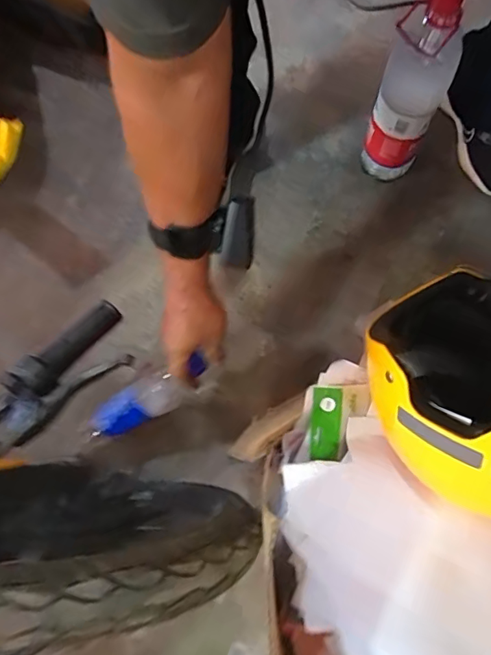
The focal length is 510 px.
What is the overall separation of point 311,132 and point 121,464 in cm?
63.1

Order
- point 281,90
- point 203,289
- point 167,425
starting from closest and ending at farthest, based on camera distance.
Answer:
point 203,289, point 167,425, point 281,90

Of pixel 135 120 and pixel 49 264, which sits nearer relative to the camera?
pixel 135 120

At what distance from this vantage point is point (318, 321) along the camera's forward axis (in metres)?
0.80

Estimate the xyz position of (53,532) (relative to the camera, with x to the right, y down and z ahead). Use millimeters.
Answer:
(-183, 195, 482)

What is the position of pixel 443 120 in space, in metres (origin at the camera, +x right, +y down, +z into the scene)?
(0.323, -0.336, 0.828)

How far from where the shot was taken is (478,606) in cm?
38.5

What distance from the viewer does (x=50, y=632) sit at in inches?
13.60

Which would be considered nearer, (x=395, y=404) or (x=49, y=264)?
(x=395, y=404)

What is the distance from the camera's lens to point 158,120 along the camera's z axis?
0.39m

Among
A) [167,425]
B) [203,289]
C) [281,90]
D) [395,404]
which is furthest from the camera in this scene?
[281,90]

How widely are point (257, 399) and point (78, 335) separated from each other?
0.918ft

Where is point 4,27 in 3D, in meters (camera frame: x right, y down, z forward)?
(-0.376, -0.468, 0.823)

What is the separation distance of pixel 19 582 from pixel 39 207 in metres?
0.64

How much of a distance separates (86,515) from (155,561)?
0.477 ft

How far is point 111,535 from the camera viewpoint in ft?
1.68

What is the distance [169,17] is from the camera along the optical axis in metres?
0.29

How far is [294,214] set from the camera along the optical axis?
0.86 meters

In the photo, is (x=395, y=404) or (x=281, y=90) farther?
(x=281, y=90)

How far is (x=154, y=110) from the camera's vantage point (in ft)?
1.25

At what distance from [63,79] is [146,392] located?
591mm

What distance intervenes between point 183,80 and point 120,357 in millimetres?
485

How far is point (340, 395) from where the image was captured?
0.50 metres
